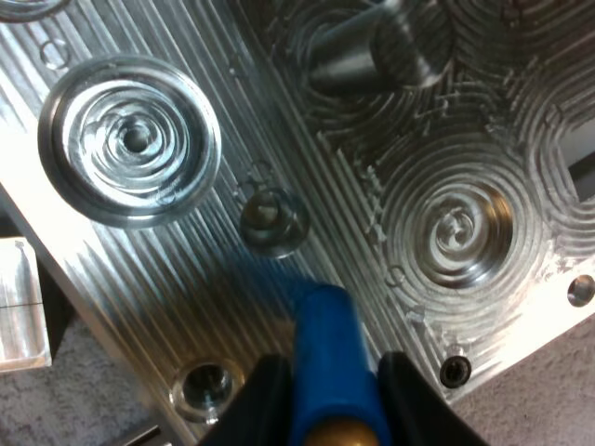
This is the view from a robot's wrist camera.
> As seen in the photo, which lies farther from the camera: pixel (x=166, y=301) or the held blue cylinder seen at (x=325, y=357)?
pixel (x=166, y=301)
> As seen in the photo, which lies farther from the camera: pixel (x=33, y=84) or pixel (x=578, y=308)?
pixel (x=578, y=308)
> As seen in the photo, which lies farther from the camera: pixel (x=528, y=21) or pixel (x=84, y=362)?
pixel (x=84, y=362)
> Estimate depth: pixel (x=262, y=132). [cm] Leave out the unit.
14.2
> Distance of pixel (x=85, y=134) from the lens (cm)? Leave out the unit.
13.5
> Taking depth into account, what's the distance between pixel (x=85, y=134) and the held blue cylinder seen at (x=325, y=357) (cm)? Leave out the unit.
7.9
